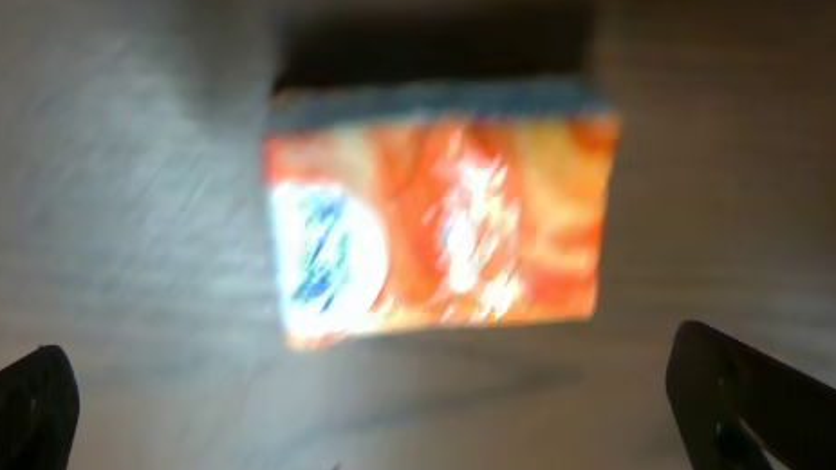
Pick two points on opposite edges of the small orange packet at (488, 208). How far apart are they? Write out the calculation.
Actual size ≈ 7.1 cm
Edges: (271, 221), (605, 201)
Size in pixels = √((605 − 271)² + (221 − 201)²) = 335 px
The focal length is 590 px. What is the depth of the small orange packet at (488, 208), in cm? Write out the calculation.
Depth = focal length × actual size ÷ size in pixels = 590 × 7.1 ÷ 335 = 12.5 cm
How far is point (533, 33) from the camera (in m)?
0.14
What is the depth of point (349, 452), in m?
0.20
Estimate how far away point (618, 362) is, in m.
0.19
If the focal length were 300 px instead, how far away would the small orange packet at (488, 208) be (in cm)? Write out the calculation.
Depth = focal length × actual size ÷ size in pixels = 300 × 7.1 ÷ 335 = 6.4 cm
